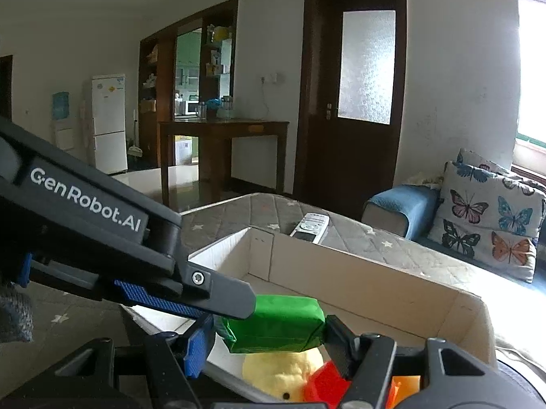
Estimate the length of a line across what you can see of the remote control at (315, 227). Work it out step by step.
Real size: about 4.7 cm
Edge pixels: (299, 223), (325, 230)
Size in the image = sqrt((325 - 299)^2 + (230 - 223)^2) = 27 px
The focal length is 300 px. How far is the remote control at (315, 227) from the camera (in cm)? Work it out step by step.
Distance = focal length * real size / size in the image = 300 * 4.7 / 27 = 52.2 cm
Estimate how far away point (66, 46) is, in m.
2.755
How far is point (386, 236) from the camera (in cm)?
54.0
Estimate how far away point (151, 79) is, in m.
3.681
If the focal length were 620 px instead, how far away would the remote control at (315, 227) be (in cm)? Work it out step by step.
Distance = focal length * real size / size in the image = 620 * 4.7 / 27 = 107.9 cm
